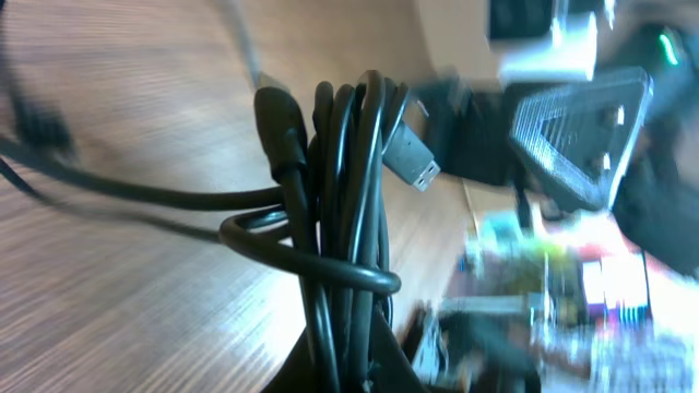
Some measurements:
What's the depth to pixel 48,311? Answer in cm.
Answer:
17.2
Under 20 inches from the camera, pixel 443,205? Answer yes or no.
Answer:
no
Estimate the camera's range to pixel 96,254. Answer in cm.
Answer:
19.3
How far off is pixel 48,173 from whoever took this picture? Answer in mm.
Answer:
179
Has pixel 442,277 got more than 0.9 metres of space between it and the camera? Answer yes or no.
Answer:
no
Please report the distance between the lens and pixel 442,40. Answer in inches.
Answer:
28.6
